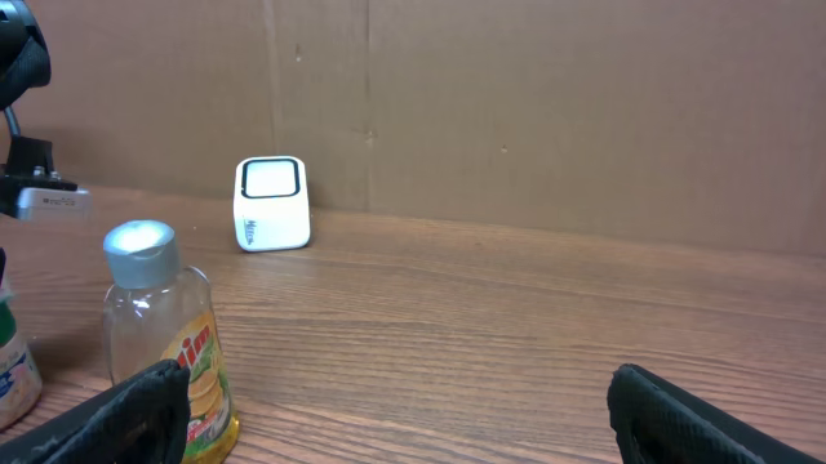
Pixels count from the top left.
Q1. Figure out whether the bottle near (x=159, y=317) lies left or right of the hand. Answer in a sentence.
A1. To line up with the bottle near (x=159, y=317), the gripper must shift left.

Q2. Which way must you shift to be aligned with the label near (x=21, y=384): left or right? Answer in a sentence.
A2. The lateral correction needed for the label near (x=21, y=384) is to the left.

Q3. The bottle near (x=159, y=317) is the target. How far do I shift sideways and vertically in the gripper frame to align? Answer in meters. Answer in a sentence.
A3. To center the bottle near (x=159, y=317) on the tool axis, the gripper moves 0.129 m to the left and 0.059 m down.

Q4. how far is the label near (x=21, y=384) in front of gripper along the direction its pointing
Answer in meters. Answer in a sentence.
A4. The gripper's remaining advance to be level with the label near (x=21, y=384) is 0.148 m.

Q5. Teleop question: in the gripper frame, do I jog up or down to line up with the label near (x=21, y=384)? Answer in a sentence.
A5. For pointing at the label near (x=21, y=384), the required vertical shift in the end effector's frame is down.

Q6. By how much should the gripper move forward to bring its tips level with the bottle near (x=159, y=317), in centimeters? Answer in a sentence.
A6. Only counting the approach direction, the bottle near (x=159, y=317) is forward of the fingertip plane by 10.3 cm.

